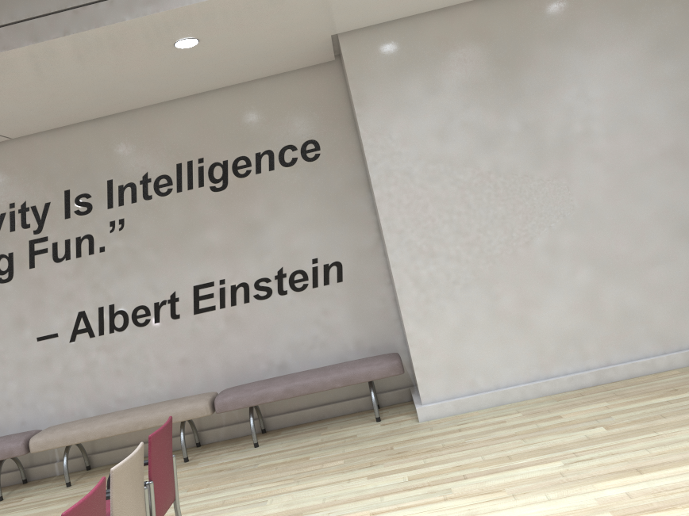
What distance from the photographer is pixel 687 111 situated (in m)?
6.16

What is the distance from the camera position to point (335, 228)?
712cm

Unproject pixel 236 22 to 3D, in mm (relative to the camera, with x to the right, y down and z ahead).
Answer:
(-821, -1787, 5283)

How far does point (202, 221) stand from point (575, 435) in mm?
4078

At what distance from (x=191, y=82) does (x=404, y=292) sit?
282cm

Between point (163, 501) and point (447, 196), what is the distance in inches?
139

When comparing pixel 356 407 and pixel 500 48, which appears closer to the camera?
pixel 500 48

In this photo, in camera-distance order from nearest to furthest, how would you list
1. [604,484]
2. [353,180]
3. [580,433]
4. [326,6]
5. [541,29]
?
1. [604,484]
2. [580,433]
3. [326,6]
4. [541,29]
5. [353,180]

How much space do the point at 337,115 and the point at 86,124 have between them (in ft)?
8.54

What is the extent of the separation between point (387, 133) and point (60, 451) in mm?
4685

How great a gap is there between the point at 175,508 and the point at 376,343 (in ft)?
10.6

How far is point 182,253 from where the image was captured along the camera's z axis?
23.5 feet

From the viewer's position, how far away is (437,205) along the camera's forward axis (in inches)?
246

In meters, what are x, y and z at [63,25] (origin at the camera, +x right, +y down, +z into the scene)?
(-1.93, -1.60, 4.75)

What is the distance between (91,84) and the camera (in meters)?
5.95

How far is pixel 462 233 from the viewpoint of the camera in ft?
20.5

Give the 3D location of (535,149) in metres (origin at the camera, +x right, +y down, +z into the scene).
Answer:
(1.67, -0.95, 6.20)

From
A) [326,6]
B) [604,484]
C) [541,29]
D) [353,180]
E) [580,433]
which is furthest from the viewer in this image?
[353,180]

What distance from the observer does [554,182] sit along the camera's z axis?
6206 millimetres

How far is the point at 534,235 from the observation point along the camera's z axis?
6.22 m

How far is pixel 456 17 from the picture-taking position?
20.3ft

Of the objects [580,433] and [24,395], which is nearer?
[580,433]

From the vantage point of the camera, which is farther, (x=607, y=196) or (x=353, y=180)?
(x=353, y=180)
